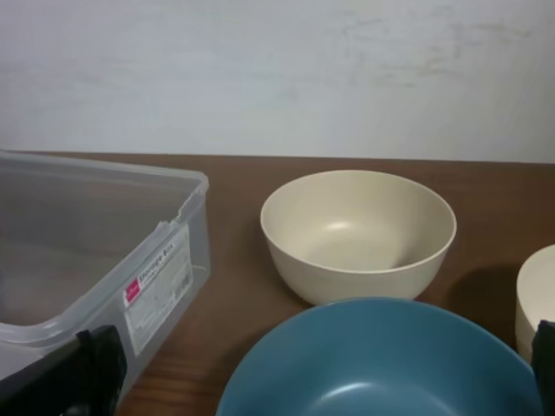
(1) In your own frame, how far and which ways do you need to move to touch the blue bowl seen at (x=378, y=363) (centimetres)?
Solution: The hand-frame displacement from the fingertips to the blue bowl seen at (x=378, y=363) is 3.9 cm right, 13.6 cm down and 12.4 cm forward.
